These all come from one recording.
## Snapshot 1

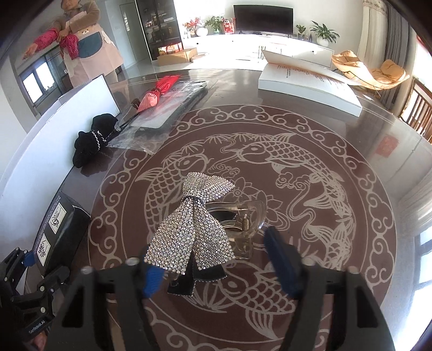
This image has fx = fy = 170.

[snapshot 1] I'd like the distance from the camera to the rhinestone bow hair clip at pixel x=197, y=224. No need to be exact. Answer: 0.09 meters
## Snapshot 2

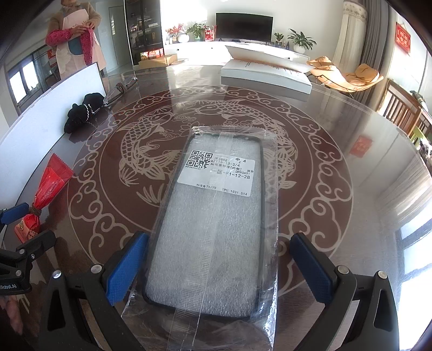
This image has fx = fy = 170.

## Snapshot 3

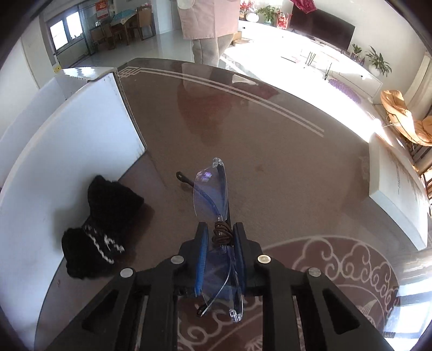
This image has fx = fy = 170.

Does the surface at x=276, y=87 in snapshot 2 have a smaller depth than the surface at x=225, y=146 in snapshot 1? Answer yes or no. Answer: No
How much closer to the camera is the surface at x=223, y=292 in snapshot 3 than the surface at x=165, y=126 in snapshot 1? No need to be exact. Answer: 0.11 meters
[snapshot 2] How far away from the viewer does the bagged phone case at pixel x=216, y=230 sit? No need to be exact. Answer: 0.11 meters
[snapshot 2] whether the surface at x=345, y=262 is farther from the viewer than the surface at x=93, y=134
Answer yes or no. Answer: No
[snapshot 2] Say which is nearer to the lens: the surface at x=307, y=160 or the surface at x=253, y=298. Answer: The surface at x=253, y=298
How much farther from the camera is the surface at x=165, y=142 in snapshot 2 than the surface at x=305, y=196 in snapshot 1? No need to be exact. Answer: 0.04 meters
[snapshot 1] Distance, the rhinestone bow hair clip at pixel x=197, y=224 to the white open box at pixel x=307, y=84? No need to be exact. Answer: 0.30 meters
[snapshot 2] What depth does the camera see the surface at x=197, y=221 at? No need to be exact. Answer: 0.11 meters
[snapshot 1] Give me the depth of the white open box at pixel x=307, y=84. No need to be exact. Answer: 0.23 meters
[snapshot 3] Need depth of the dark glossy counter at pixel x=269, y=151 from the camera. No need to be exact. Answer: 0.19 meters
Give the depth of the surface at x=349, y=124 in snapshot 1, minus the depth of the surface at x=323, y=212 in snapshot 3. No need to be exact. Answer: 0.04 meters
